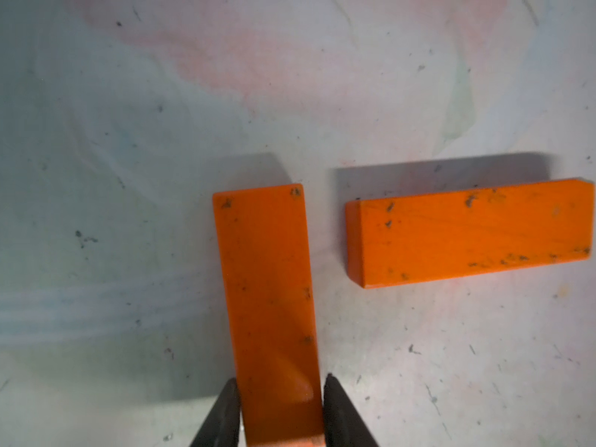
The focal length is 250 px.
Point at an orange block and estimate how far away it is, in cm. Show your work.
Pixel: (444, 235)
Edges: (467, 190), (475, 273)
Size in the image = √((475 − 467)² + (273 − 190)²) = 83 px
Actual size ≈ 2.7 cm
Depth = focal length × actual size / size in the image = 250 × 2.7 / 83 = 8.1 cm
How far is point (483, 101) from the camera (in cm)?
9.4
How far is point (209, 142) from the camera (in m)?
0.09
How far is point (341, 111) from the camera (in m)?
0.09
